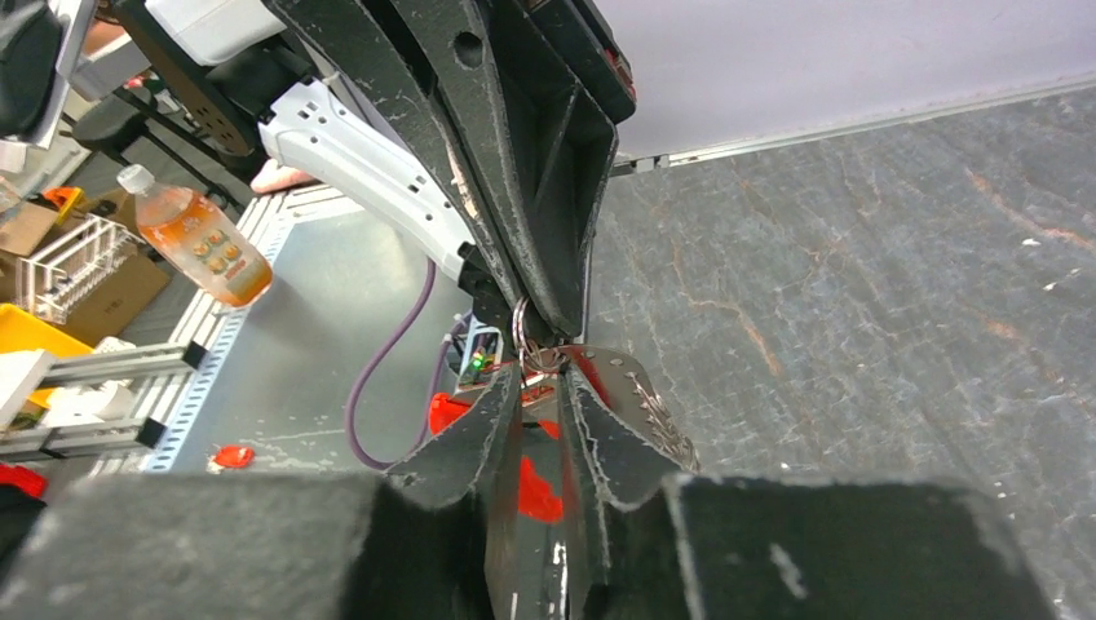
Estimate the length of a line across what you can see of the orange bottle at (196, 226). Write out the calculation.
Physical size ≈ 8.7 cm
Edge pixels: (166, 259), (216, 205)
Apparent size = √((216 − 166)² + (259 − 205)²) = 74 px
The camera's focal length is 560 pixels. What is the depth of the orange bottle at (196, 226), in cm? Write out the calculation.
Distance from the camera = focal length × physical size / apparent size = 560 × 8.7 / 74 = 65.8 cm
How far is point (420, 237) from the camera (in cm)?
44.7
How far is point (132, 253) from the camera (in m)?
2.266
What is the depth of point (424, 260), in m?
0.690
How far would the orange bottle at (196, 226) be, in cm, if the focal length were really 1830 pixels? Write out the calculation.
Distance from the camera = focal length × physical size / apparent size = 1830 × 8.7 / 74 = 215.1 cm
